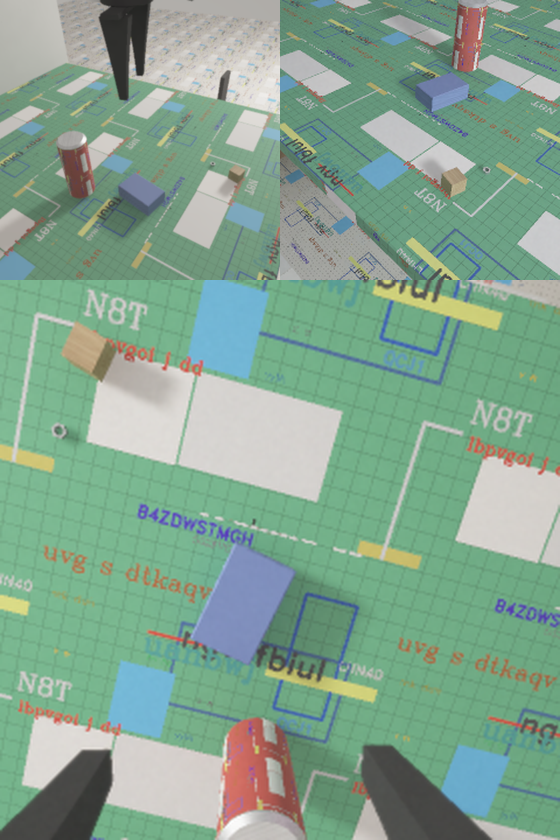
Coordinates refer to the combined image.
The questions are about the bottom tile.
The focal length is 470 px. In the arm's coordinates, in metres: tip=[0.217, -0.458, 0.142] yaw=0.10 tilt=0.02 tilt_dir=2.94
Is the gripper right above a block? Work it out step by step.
Block: at (244, 603)
Spot straight below the gripper: (241, 614)
Gap right in the picture ≈ 0.002 m
Gap up in the picture ≈ 0.009 m
Picture right, in the arm's axes = (cos(yaw), sin(yaw)) = (cos(0.10), sin(0.10)) = (0.995, 0.100)
Picture up, in the arm's axes = (-sin(yaw), cos(yaw)) = (-0.100, 0.995)
Move = gap right × picture right + gap up × picture up = 0.002 × (0.995, 0.100) + 0.009 × (-0.100, 0.995) = (0.001, 0.009) m
Goal = tip + move = (0.217, -0.458) + (0.001, 0.009) = (0.218, -0.449) m
Length of the move = √(0.001² + 0.009²) = 0.009 m
Lined up (within 0.02 m)? 0.009 < 0.02, so yes
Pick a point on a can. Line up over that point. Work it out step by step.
Can: at (260, 811)
Spot straight below the gripper: (241, 614)
Gap right in the picture ≈ 0.010 m
Gap up in the picture ≈ -0.090 m
Picture right, in the arm's axes = (cos(yaw), sin(yaw)) = (cos(0.10), sin(0.10)) = (0.995, 0.100)
Picture up, in the arm's axes = (-sin(yaw), cos(yaw)) = (-0.100, 0.995)
Move = gap right × picture right + gap up × picture up = 0.010 × (0.995, 0.100) + (-0.090) × (-0.100, 0.995) = (0.019, -0.089) m
Goal = tip + move = (0.217, -0.458) + (0.019, -0.089) = (0.236, -0.547) m
Length of the move = √(0.019² + (-0.089)²) = 0.091 m
Lined up before the move (within 0.02 m)? 0.091 ≥ 0.02, so no
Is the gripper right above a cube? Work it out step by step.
Cube: at (89, 351)
Spot straight below the gripper: (241, 614)
Gap right in the picture ≈ -0.101 m
Gap up in the picture ≈ 0.181 m
Picture right, in the arm's axes = (cos(yaw), sin(yaw)) = (cos(0.10), sin(0.10)) = (0.995, 0.100)
Picture up, in the arm's axes = (-sin(yaw), cos(yaw)) = (-0.100, 0.995)
Move = gap right × picture right + gap up × picture up = -0.101 × (0.995, 0.100) + 0.181 × (-0.100, 0.995) = (-0.119, 0.170) m
Goal = tip + move = (0.217, -0.458) + (-0.119, 0.170) = (0.098, -0.288) m
Length of the move = √((-0.119)² + 0.170²) = 0.208 m
Lined up (within 0.02 m)? 0.208 ≥ 0.02, so no
